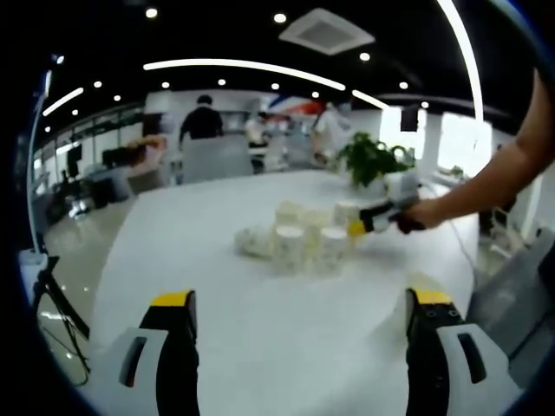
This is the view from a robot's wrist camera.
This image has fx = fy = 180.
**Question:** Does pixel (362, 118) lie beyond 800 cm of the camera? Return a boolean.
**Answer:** false

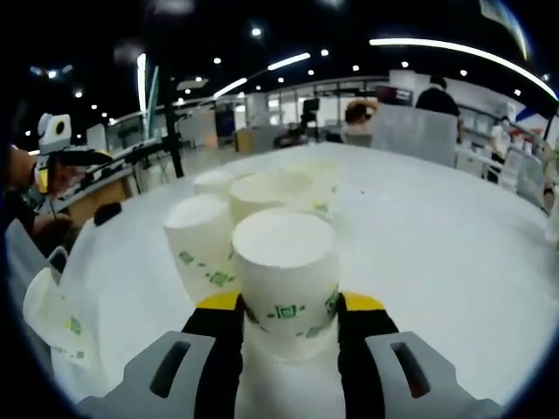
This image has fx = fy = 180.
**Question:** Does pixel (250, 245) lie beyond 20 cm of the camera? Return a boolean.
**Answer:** false

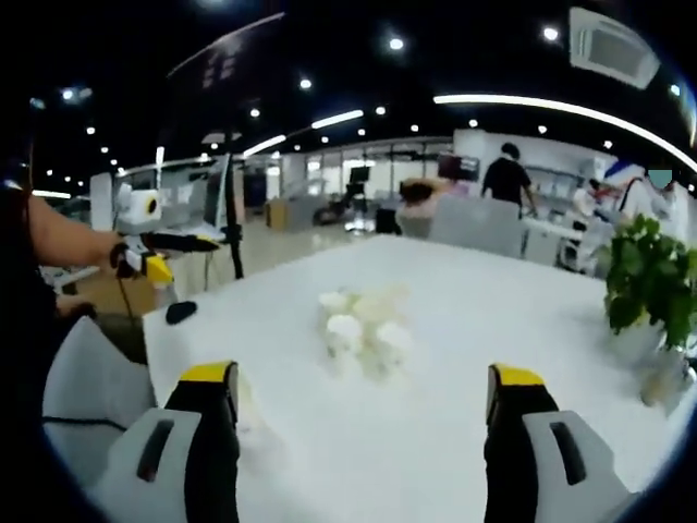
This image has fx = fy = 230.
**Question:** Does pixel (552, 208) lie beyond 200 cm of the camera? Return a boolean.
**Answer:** true

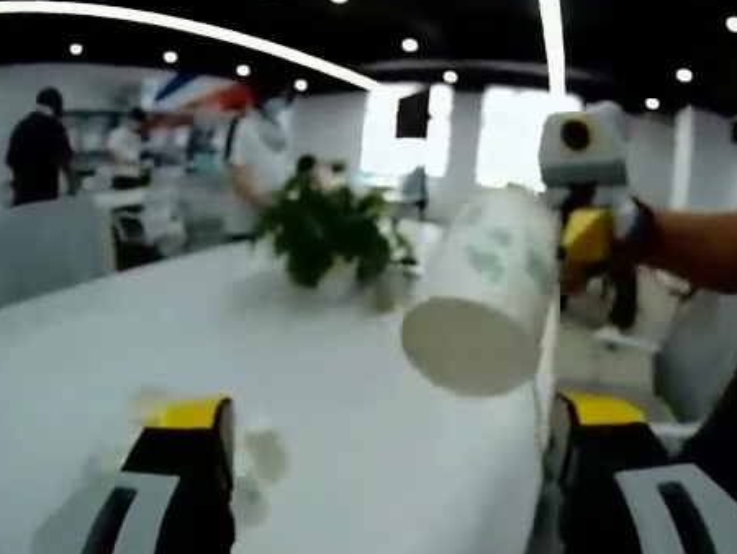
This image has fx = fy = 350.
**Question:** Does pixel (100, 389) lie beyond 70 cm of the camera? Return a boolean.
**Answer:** false

